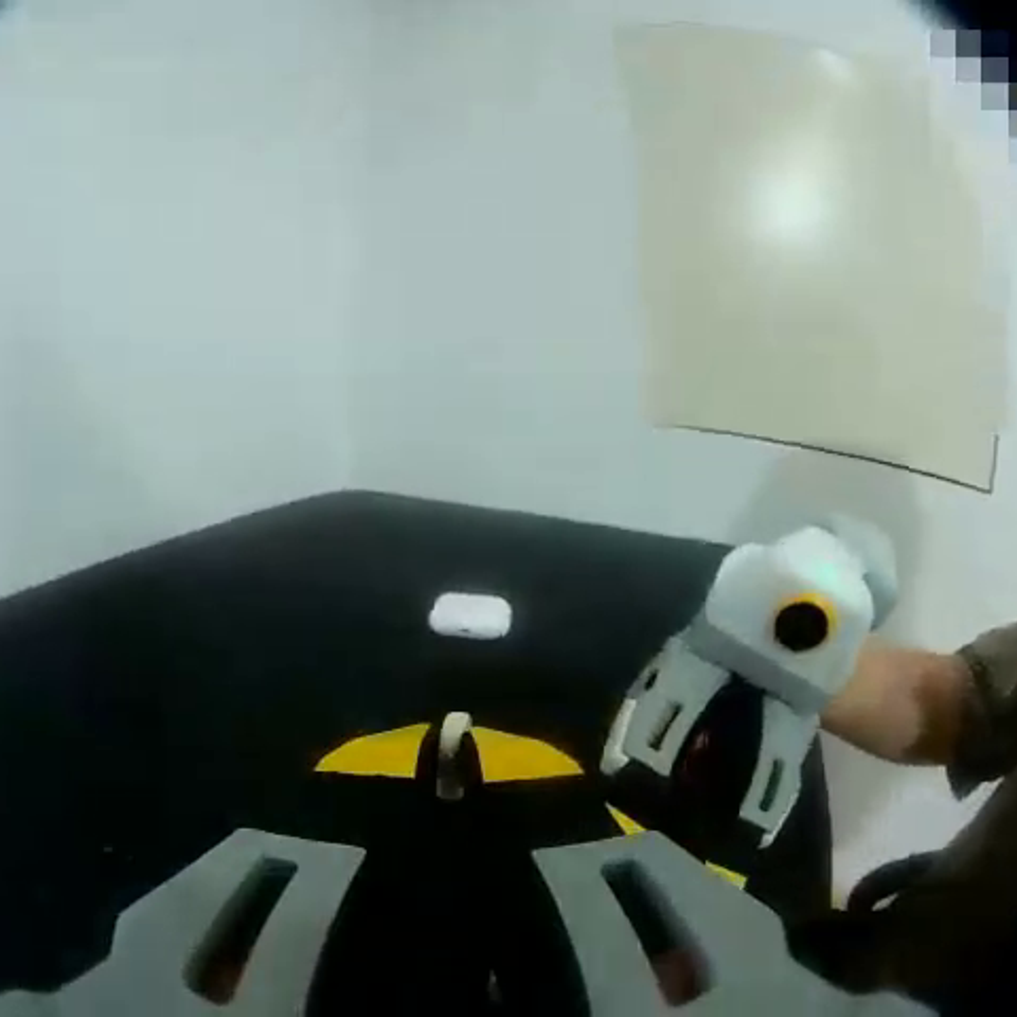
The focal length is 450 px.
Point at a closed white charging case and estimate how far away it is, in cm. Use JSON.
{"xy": [471, 617], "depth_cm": 32.6}
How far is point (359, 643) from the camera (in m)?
0.31
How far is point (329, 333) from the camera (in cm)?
69.9
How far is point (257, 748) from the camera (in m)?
0.20
